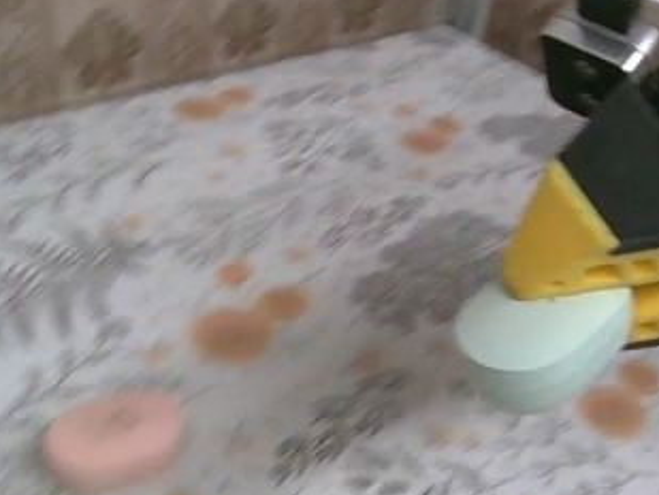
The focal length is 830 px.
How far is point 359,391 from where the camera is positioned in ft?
1.479

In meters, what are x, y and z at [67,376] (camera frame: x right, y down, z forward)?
(-0.132, 0.066, 0.441)

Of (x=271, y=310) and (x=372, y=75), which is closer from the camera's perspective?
(x=271, y=310)

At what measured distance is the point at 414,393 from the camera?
0.453 meters

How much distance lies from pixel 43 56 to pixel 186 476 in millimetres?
401

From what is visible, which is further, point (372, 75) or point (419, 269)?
point (372, 75)

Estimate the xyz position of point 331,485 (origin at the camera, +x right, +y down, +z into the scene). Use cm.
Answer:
(0.1, 11.4, 39.8)

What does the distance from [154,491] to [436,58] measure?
0.572 metres

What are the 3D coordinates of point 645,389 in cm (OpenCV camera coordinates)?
(18.8, 8.5, 47.3)

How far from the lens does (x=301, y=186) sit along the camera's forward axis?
2.007 ft

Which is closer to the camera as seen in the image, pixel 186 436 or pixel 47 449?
pixel 47 449

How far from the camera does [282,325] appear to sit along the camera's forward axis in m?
0.489

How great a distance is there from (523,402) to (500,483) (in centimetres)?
18.8

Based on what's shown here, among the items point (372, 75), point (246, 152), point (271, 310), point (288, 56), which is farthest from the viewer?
point (288, 56)

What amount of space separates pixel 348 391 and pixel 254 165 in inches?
9.25

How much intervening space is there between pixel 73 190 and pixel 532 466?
1.145 feet

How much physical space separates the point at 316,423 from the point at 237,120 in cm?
32.3

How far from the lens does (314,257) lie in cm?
54.5

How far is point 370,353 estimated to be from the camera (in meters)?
0.476

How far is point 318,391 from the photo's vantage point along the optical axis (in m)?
0.448

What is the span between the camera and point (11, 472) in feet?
1.282

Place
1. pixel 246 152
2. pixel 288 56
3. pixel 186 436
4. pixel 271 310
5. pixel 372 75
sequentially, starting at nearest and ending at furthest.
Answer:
pixel 186 436 → pixel 271 310 → pixel 246 152 → pixel 372 75 → pixel 288 56

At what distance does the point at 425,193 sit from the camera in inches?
24.65
